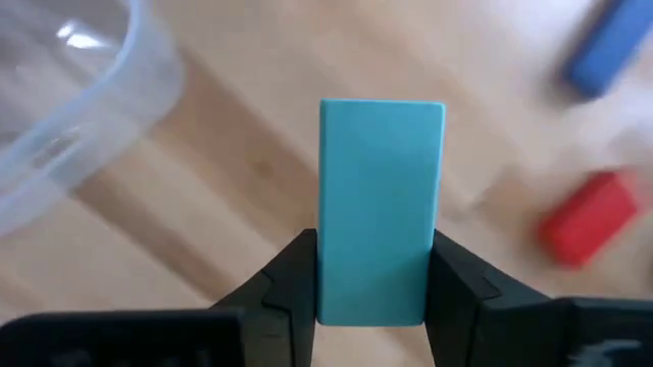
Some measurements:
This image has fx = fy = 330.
How much is the width of the blue block at <382, 136>? Use meters. about 0.029 meters
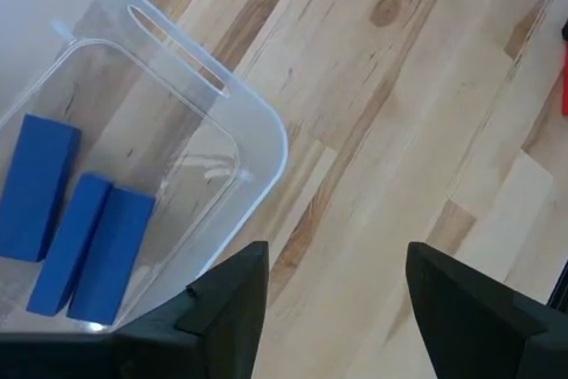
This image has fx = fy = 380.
How much is the width of the blue bar block at <129, 205>? Use meters. about 0.024 meters
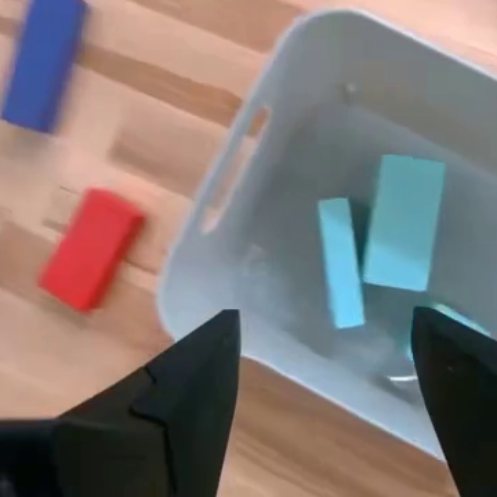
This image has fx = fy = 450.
How much is the width of the teal block at <405, 220>? Use meters. about 0.030 meters
